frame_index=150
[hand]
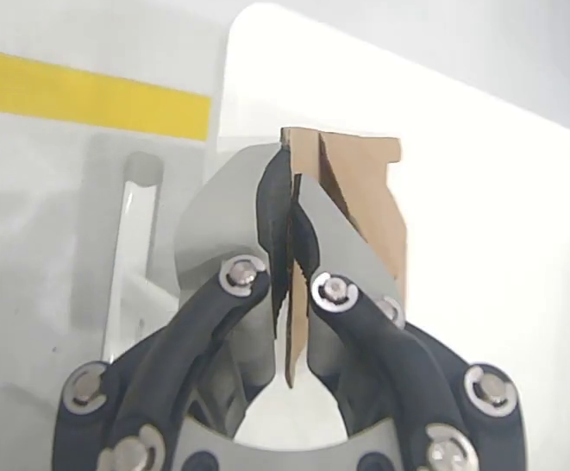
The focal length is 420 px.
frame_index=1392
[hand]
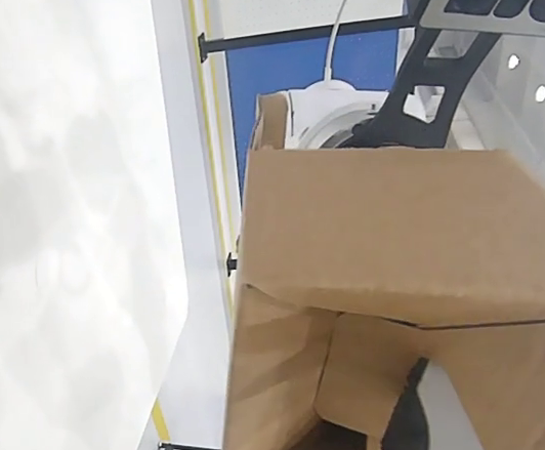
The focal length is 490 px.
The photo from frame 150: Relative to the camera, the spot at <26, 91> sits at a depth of 27.2 in.
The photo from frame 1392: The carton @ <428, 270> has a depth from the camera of 4.4 in.
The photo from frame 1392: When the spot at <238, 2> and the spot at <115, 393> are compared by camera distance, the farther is the spot at <238, 2>.
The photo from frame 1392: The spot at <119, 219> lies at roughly 19.0 in from the camera.
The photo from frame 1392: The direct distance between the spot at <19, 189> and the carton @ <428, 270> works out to 11.2 in.
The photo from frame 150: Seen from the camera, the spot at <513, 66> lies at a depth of 61.9 in.
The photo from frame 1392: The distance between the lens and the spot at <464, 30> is 8.3 in.
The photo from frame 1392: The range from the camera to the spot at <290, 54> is 120.4 in.
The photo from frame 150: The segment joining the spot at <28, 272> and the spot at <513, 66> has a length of 70.2 in.
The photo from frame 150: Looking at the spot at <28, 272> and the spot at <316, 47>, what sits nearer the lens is the spot at <316, 47>.
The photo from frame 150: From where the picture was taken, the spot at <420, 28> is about 48.8 in away.
